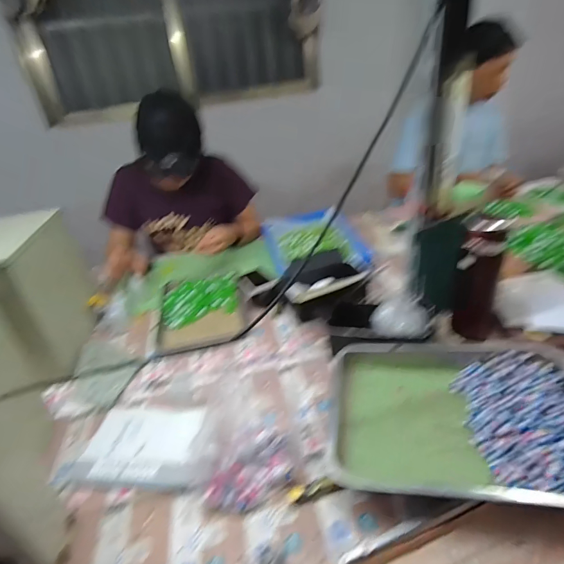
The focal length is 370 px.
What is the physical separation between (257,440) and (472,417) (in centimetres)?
31.2

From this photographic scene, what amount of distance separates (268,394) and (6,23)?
2.07 meters

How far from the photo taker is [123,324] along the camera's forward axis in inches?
34.34

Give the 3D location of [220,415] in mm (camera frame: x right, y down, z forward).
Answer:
(-90, 197, 539)

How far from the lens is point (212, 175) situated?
111.5cm

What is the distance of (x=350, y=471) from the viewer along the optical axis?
506mm

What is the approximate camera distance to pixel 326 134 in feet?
6.83

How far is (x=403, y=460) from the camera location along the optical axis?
50.9cm

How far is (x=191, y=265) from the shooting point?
1057 mm

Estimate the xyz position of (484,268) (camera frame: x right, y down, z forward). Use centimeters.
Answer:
(33.5, -2.2, 60.8)

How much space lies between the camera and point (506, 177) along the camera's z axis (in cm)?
117.1

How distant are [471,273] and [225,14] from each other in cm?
190.4

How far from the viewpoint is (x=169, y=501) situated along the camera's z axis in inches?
19.75

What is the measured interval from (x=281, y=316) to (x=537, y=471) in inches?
20.73

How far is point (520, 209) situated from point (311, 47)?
1401mm

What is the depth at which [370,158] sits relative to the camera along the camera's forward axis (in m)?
1.91

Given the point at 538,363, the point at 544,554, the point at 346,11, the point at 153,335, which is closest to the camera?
the point at 544,554

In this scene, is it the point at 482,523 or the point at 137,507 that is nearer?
the point at 482,523

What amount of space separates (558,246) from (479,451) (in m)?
0.61

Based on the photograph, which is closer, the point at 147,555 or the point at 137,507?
the point at 147,555

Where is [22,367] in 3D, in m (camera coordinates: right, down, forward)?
(-0.420, 0.139, 0.595)

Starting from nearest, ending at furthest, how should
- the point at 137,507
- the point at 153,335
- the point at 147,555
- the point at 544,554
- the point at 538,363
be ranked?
the point at 544,554 < the point at 147,555 < the point at 137,507 < the point at 538,363 < the point at 153,335

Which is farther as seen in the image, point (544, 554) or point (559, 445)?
point (559, 445)
